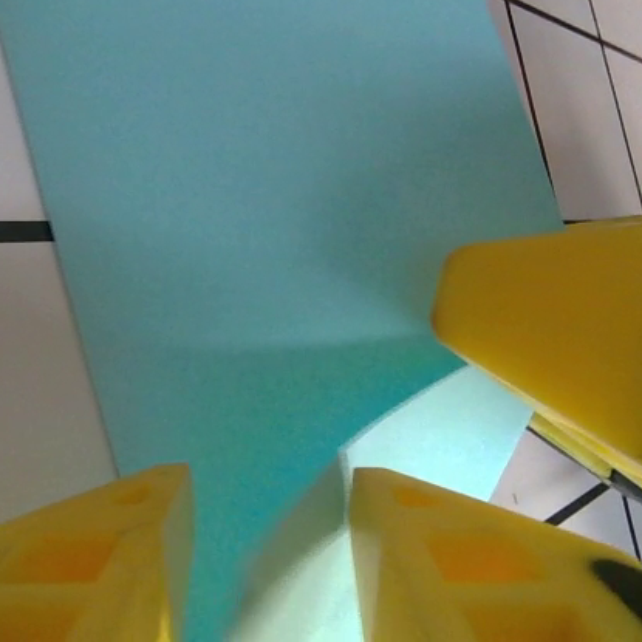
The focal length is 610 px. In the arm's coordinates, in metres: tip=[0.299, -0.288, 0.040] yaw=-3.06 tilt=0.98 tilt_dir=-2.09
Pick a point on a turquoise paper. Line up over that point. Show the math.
Turquoise paper: at (268, 99)
Spot straight below the gripper: (217, 493)
Error right in the picture: about 0.011 m
Error up in the picture: about 0.079 m
Picture right, in the arm's axes = (cos(yaw), sin(yaw)) = (cos(-3.06), sin(-3.06)) = (-0.997, -0.082)
Picture up, in the arm's axes = (-sin(yaw), cos(yaw)) = (0.082, -0.997)
Move = error right * picture right + error up * picture up = 0.011 * (-0.997, -0.082) + 0.079 * (0.082, -0.997) = (-0.004, -0.080) m
New position = tip + move = (0.299, -0.288) + (-0.004, -0.080) = (0.295, -0.368) m
Length of the move = sqrt((-0.004)^2 + (-0.080)^2) = 0.080 m
Lined up before moving (within 0.02 m)? 0.080 >= 0.02, so no
